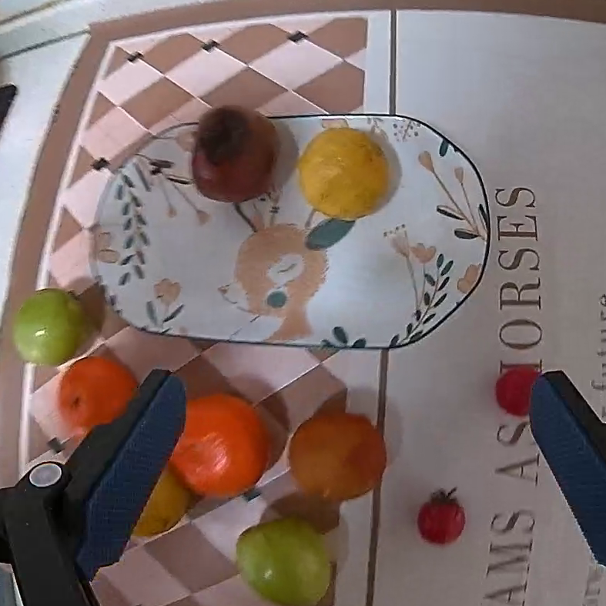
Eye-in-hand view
Keeping the green apple at pixel 48,326 visible while masking the dark brown fruit at pixel 236,153, from which side of the image should a card slide in: right or left?
Right
If the yellow fruit at pixel 344,174's image x-coordinate (increasing rightward) were mistakenly reported using the green apple at pixel 48,326's, would the value be too large or too small?
Too small
Is it true or false that the yellow fruit at pixel 344,174 lies on the side of the dark brown fruit at pixel 236,153 opposite the left?
True
